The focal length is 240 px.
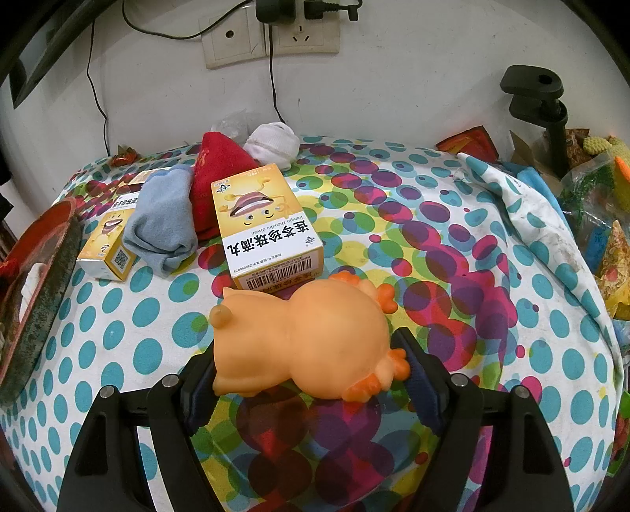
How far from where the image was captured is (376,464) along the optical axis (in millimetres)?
80

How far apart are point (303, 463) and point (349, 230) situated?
0.485 ft

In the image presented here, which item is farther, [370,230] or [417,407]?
[370,230]

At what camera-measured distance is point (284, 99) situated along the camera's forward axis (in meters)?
0.25

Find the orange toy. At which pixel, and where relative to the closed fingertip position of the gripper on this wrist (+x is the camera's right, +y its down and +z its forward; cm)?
(303, 339), offset (-0.5, -1.1, -4.5)

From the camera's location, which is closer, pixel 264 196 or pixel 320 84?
pixel 264 196

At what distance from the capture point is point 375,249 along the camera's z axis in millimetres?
158

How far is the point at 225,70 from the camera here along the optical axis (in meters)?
0.21

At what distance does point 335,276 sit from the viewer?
0.11 m

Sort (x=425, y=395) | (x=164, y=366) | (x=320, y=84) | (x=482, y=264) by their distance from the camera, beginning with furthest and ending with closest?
(x=320, y=84) > (x=482, y=264) > (x=164, y=366) > (x=425, y=395)

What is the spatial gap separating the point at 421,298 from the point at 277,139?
0.18 metres

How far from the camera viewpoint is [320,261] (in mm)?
132

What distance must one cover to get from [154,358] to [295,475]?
0.10 m

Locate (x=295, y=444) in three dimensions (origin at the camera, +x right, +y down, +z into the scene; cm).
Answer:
(-0.8, 8.1, 8.9)

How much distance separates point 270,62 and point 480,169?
0.25 metres

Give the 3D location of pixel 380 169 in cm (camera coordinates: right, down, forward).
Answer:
(6.7, -9.8, 22.4)

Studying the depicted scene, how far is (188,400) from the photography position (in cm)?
6.3

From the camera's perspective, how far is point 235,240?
0.13 meters
